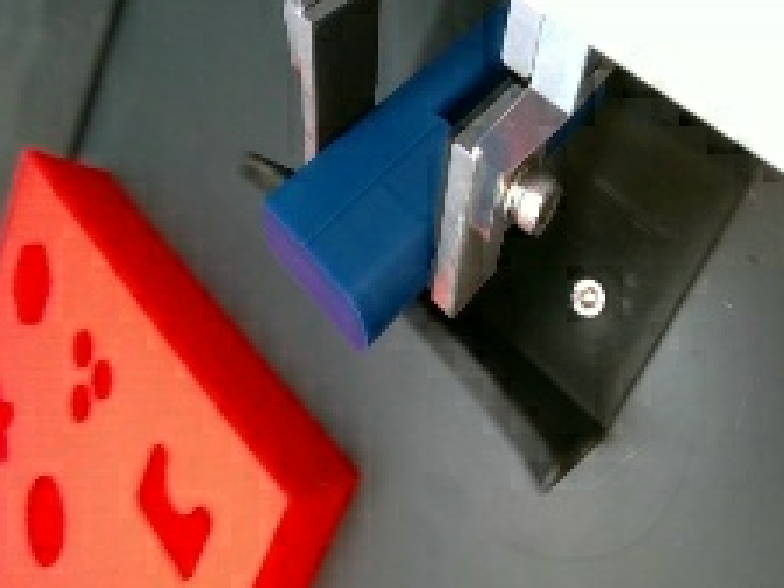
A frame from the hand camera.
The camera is 8.1 inches above the table.
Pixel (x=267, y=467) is 1.8 inches above the table.
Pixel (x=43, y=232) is 2.0 inches above the table.
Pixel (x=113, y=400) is 2.0 inches above the table.
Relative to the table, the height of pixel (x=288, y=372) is 0.0 inches.
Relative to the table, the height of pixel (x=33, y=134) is 0.9 inches.
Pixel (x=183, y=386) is 2.0 inches above the table.
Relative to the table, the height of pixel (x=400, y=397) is 0.0 inches.
